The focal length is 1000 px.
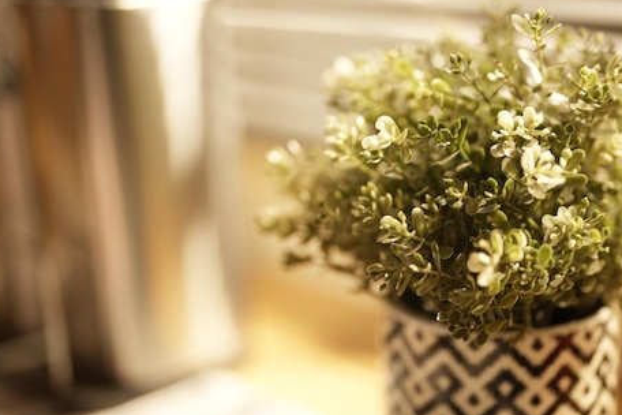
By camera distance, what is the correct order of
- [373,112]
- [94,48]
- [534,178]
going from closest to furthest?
[534,178]
[373,112]
[94,48]

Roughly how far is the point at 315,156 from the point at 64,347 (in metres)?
0.32

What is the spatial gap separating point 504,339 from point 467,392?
0.04 metres

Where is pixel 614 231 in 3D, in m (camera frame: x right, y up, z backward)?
(0.18, -0.01, -0.58)

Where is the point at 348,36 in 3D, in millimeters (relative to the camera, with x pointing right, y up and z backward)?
(37, 168, -986)

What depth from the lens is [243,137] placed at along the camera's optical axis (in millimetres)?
1159

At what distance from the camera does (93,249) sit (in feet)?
2.64

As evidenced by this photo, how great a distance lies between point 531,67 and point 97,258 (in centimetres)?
41

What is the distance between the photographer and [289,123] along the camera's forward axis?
110 centimetres

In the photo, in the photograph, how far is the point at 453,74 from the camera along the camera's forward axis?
1.80 feet

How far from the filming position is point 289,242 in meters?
1.06

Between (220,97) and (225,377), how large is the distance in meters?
0.24

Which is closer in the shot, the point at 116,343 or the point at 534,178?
the point at 534,178

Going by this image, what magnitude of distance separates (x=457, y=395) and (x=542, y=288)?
0.11m

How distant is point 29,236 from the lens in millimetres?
902

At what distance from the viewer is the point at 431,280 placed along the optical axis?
521mm

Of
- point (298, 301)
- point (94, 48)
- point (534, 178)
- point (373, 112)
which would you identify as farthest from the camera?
point (298, 301)

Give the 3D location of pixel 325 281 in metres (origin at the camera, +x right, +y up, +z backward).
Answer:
(0.01, -0.08, -1.05)

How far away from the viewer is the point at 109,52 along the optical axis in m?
0.77

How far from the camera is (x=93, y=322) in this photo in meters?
0.82

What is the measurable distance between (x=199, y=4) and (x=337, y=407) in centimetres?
34

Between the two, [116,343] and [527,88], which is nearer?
[527,88]

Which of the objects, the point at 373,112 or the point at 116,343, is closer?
the point at 373,112
